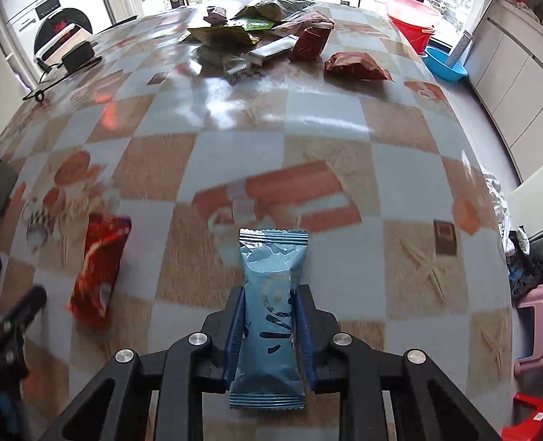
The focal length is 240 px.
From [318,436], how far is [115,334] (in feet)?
0.43

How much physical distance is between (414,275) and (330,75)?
0.20 meters

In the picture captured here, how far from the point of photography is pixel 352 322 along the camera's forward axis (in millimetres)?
117

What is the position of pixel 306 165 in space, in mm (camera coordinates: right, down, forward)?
(24, -37, 159)

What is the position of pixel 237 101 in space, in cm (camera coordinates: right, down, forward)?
(-2.9, -10.2, 19.0)

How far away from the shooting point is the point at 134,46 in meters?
0.28

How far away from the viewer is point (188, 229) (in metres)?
0.14

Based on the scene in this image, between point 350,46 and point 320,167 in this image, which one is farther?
point 350,46

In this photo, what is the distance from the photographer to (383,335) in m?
0.11

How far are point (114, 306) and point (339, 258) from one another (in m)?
0.14

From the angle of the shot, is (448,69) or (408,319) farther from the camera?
(448,69)

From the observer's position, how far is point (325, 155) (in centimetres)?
16.2

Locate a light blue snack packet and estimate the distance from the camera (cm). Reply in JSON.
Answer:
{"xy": [270, 277], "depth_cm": 11.2}

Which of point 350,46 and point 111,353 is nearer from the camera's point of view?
point 111,353

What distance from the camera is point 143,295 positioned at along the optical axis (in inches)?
4.88

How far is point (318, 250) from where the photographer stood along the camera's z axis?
13.5 cm

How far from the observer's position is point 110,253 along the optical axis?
11.8 centimetres

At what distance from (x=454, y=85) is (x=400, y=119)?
1.71 m
